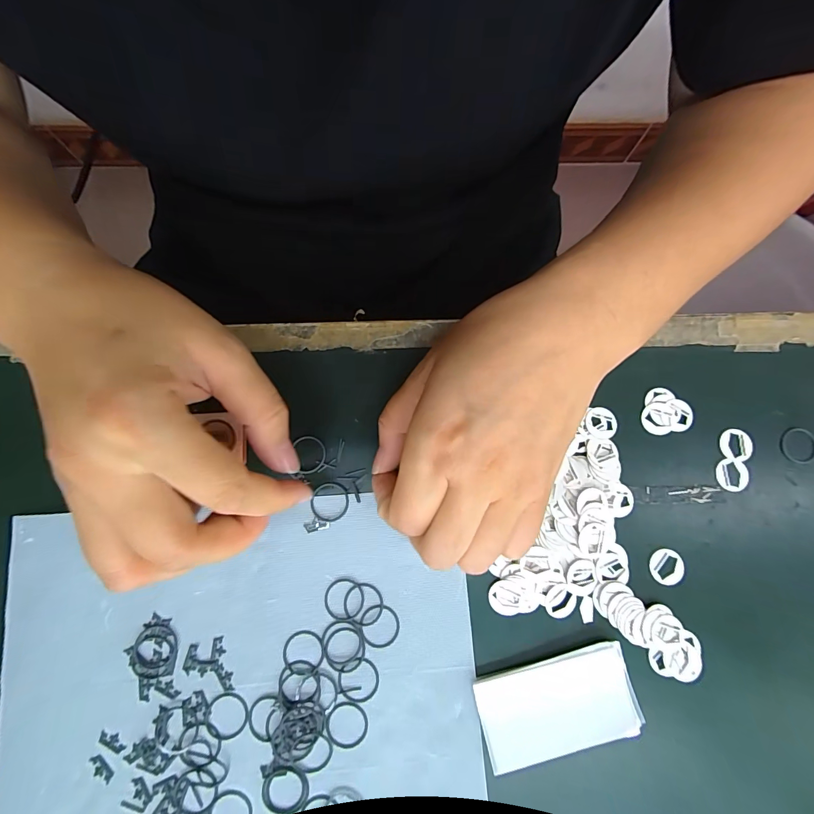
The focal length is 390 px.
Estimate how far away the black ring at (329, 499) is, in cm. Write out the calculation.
Edge pixels: (331, 481), (331, 523)
True size ~ 2.2 cm
Apparent size = 523 - 481 = 42 px
Depth = focal length * true size / apparent size = 390 * 2.2 / 42 = 20.4 cm
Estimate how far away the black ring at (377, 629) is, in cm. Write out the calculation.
Edge pixels: (380, 604), (380, 648)
True size ~ 2.3 cm
Apparent size = 648 - 604 = 44 px
Depth = focal length * true size / apparent size = 390 * 2.3 / 44 = 20.4 cm
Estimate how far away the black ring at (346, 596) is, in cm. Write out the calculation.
Edge pixels: (344, 577), (344, 620)
True size ~ 2.2 cm
Apparent size = 620 - 577 = 43 px
Depth = focal length * true size / apparent size = 390 * 2.2 / 43 = 20.0 cm
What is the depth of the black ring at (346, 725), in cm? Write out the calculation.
Edge pixels: (346, 702), (346, 749)
True size ~ 2.3 cm
Apparent size = 749 - 702 = 47 px
Depth = focal length * true size / apparent size = 390 * 2.3 / 47 = 19.1 cm
